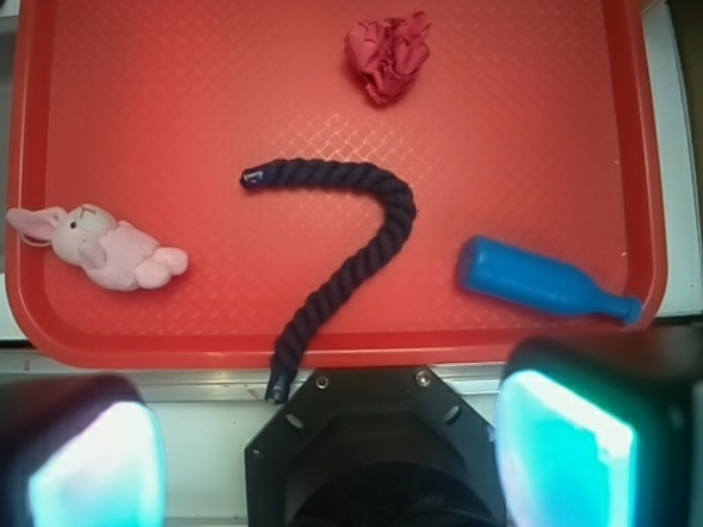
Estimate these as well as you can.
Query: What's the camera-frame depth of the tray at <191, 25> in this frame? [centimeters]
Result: 28.9 centimeters
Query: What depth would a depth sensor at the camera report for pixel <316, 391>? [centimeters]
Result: 26.0 centimeters
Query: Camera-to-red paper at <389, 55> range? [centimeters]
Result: 27.7 centimeters
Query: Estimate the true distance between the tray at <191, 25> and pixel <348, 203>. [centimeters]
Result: 15.7 centimeters
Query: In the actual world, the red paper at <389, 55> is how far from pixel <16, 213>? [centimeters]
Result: 24.5 centimeters
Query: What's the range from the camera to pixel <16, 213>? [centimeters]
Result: 26.0 centimeters
